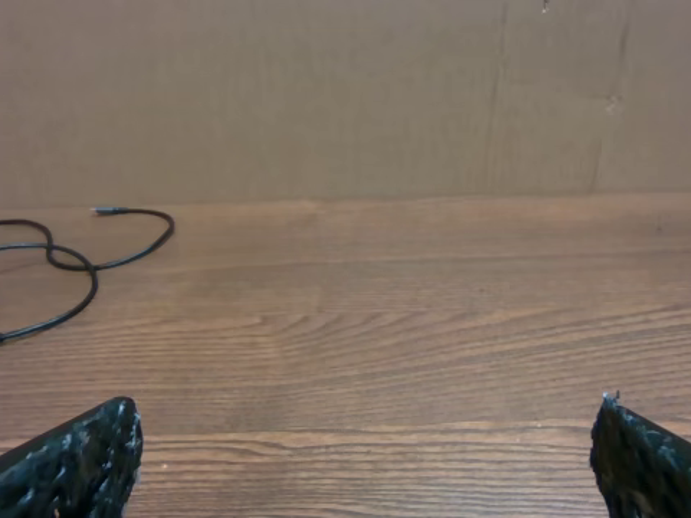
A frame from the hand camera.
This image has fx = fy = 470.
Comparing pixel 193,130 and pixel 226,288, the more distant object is pixel 193,130.
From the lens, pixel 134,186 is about 63 cm away.
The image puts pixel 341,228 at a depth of 55 cm.
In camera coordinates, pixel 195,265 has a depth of 49 cm.
